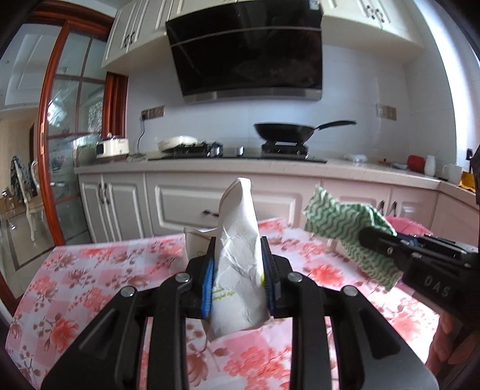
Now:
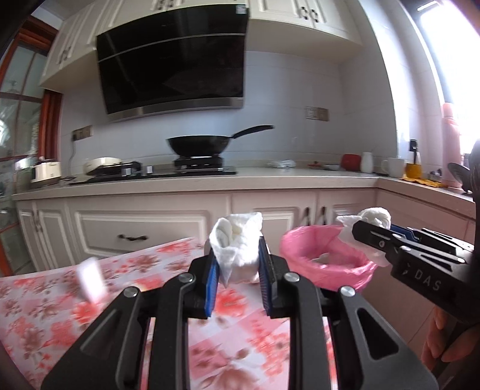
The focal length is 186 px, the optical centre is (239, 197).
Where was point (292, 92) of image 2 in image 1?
[363, 89]
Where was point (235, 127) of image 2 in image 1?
[315, 118]
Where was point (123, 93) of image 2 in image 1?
[200, 76]
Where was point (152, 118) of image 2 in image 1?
[230, 103]
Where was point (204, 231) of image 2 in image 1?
[294, 213]
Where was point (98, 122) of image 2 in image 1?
[170, 103]
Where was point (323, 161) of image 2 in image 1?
[392, 159]
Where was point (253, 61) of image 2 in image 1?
[326, 55]
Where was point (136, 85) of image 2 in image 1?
[214, 70]
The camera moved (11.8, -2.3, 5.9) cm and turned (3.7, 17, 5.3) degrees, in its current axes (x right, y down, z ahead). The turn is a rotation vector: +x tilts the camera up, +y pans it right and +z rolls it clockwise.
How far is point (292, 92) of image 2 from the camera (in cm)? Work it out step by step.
Match in image 1: (363, 89)
Lens distortion: too large to triangulate
Depth by eye: about 104.8 cm
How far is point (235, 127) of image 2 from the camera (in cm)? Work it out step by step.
Match in image 1: (315, 118)
Lens distortion: too large to triangulate
Depth by eye: about 108.2 cm
